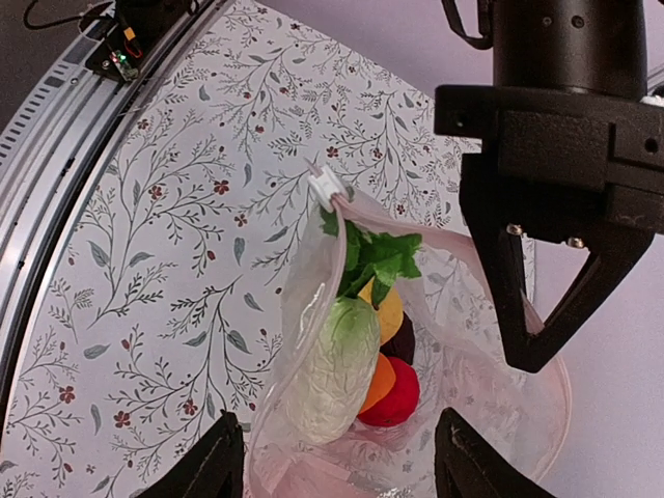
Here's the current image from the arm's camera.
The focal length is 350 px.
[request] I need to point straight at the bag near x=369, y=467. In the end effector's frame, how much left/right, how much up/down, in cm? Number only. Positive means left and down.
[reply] [-4.4, 31.8]
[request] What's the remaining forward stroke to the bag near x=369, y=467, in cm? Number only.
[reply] 16.2
